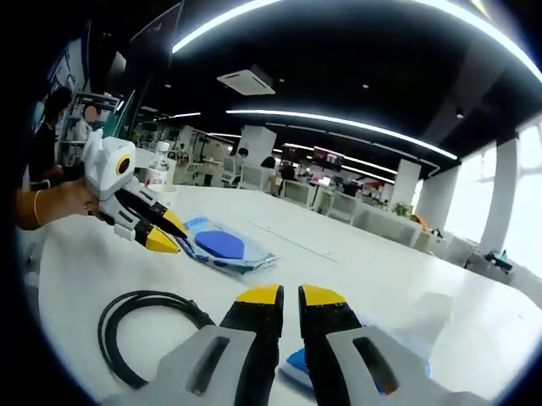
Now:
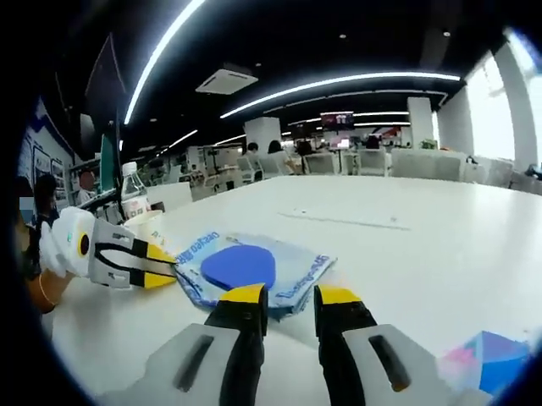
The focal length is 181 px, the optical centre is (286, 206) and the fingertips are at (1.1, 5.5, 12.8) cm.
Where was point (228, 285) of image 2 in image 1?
[214, 251]
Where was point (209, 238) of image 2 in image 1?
[202, 220]
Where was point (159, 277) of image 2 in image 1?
[164, 234]
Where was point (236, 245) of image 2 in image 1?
[221, 231]
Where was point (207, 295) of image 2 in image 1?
[199, 253]
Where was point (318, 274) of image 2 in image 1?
[268, 260]
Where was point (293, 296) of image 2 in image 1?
[254, 263]
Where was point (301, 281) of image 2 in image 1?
[257, 261]
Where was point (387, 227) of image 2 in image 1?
[322, 256]
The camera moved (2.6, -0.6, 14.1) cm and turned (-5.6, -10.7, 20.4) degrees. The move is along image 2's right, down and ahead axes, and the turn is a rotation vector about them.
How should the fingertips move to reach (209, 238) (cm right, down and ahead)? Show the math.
In image 1: (202, 220)
Lens distortion: too large to triangulate
Depth by eye ≈ 29.5 cm
Right of the camera ≈ -13.6 cm
Down from the camera ≈ 5.8 cm
From the fingertips = (right, down, depth) - fingertips = (-13.6, 5.8, 29.5) - (1.1, 5.5, 12.8) = (-14.7, 0.3, 16.7) cm
Would the fingertips close on that exact spot? no
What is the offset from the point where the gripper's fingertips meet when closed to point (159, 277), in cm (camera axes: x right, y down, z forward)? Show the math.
In image 1: (164, 234)
Lens distortion: too large to triangulate
Depth by eye ≈ 18.4 cm
Right of the camera ≈ -17.1 cm
Down from the camera ≈ 9.5 cm
From the fingertips = (right, down, depth) - fingertips = (-17.1, 9.5, 18.4) - (1.1, 5.5, 12.8) = (-18.2, 4.0, 5.6) cm
Would the fingertips close on that exact spot? no
